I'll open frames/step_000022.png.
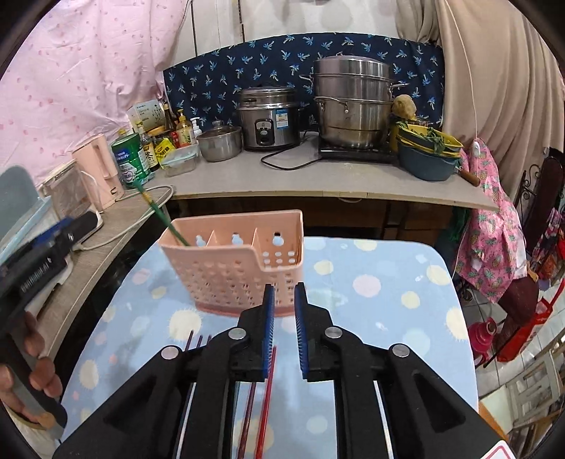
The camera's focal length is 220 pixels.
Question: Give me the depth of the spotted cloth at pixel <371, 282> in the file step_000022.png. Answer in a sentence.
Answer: The spotted cloth at pixel <371, 282> in the file step_000022.png appears at a camera distance of 13.6 in.

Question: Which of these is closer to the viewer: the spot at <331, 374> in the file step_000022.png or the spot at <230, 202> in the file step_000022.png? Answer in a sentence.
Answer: Measured from the camera, the closer of the spot at <331, 374> in the file step_000022.png and the spot at <230, 202> in the file step_000022.png is the spot at <331, 374> in the file step_000022.png.

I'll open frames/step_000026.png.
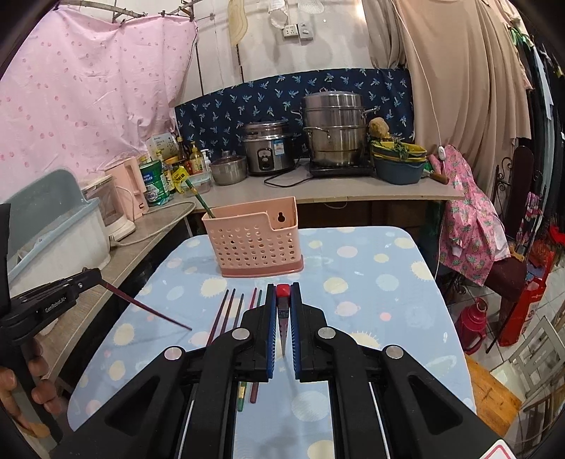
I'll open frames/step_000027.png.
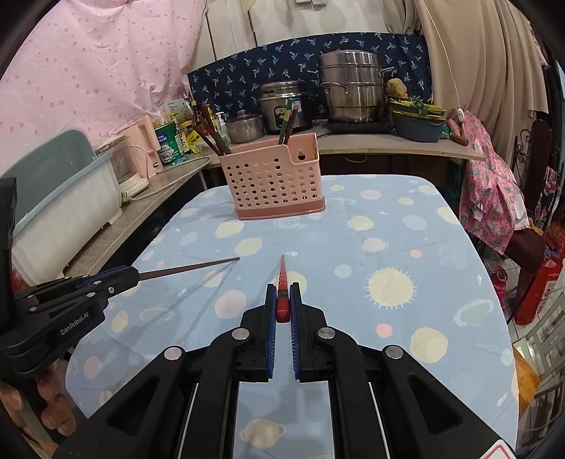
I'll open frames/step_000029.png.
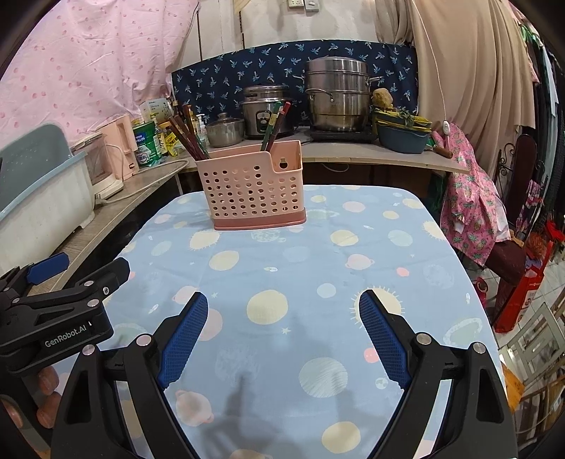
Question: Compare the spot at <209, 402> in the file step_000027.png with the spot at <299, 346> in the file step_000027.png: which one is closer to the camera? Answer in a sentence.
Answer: The spot at <209, 402> in the file step_000027.png and the spot at <299, 346> in the file step_000027.png differ in depth, and the closer of them is the spot at <209, 402> in the file step_000027.png.

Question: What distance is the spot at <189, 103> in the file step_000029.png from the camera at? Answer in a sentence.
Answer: The camera is separated from the spot at <189, 103> in the file step_000029.png by 43.0 in.

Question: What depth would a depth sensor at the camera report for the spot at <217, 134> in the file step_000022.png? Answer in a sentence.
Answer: The distance between the lens and the spot at <217, 134> in the file step_000022.png is 29.0 in.

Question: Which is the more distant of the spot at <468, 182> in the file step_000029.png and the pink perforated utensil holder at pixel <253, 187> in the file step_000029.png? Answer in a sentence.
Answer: From the camera's viewpoint, the farther of the spot at <468, 182> in the file step_000029.png and the pink perforated utensil holder at pixel <253, 187> in the file step_000029.png is the spot at <468, 182> in the file step_000029.png.

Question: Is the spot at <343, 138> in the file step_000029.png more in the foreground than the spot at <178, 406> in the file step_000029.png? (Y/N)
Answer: N

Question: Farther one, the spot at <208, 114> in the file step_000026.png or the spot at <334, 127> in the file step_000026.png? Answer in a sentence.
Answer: Looking at the spot at <208, 114> in the file step_000026.png and the spot at <334, 127> in the file step_000026.png, the one further back is the spot at <208, 114> in the file step_000026.png.

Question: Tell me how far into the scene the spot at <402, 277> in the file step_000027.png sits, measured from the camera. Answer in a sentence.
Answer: Seen from the camera, the spot at <402, 277> in the file step_000027.png lies at a depth of 10.3 in.

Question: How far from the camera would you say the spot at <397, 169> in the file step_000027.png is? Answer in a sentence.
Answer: From where the picture was taken, the spot at <397, 169> in the file step_000027.png is about 29.7 in away.

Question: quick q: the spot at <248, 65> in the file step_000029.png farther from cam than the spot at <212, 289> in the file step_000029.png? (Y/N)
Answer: Y

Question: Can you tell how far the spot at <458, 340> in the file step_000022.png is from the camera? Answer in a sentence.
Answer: The spot at <458, 340> in the file step_000022.png is at a depth of 9.0 in.

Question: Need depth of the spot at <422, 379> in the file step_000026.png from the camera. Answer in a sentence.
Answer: The spot at <422, 379> in the file step_000026.png lies at roughly 1.8 in from the camera.

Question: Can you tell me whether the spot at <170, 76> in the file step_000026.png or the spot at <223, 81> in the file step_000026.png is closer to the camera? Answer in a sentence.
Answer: Between the spot at <223, 81> in the file step_000026.png and the spot at <170, 76> in the file step_000026.png, the nearer to the camera turns out to be the spot at <170, 76> in the file step_000026.png.

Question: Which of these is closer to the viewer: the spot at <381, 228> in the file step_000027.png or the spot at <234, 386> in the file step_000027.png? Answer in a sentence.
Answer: Between the spot at <234, 386> in the file step_000027.png and the spot at <381, 228> in the file step_000027.png, the nearer to the camera turns out to be the spot at <234, 386> in the file step_000027.png.

